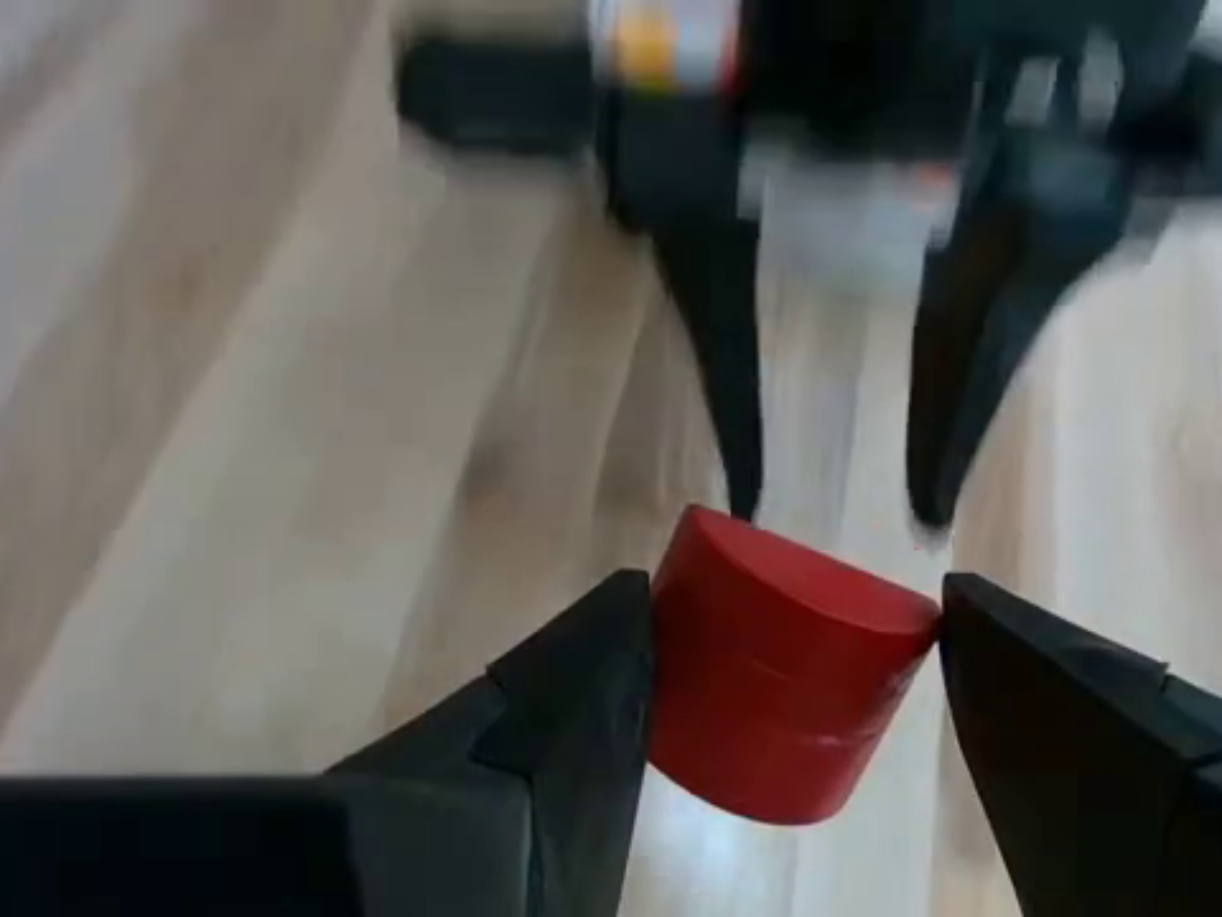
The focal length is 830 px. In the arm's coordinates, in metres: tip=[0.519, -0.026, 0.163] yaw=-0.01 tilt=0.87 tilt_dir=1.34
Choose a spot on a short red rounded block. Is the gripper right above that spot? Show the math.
Short red rounded block: at (782, 668)
Going straight down, the gripper lands at: (804, 603)
Offset right in the image ≈ -0.005 m
Offset up in the image ≈ -0.011 m
Image right, in the arm's axes = (cos(yaw), sin(yaw)) = (cos(-0.01), sin(-0.01)) = (1.000, -0.010)
Image up, in the arm's axes = (-sin(yaw), cos(yaw)) = (0.010, 1.000)
Move = offset right · image right + offset up · image up = -0.005 · (1.000, -0.010) + (-0.011) · (0.010, 1.000) = (-0.005, -0.011) m
Goal = tip + move = (0.519, -0.026) + (-0.005, -0.011) = (0.514, -0.037) m
Distance to move = √((-0.005)² + (-0.011)²) = 0.012 m
Lined up (within 0.02 m)? 0.012 < 0.02, so yes
